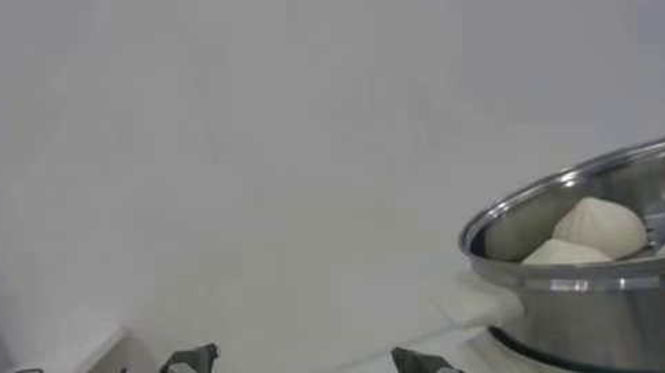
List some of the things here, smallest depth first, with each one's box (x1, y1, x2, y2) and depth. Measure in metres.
1. white steamed bun: [522, 239, 612, 265], 0.355 m
2. white steamed bun: [553, 197, 647, 259], 0.398 m

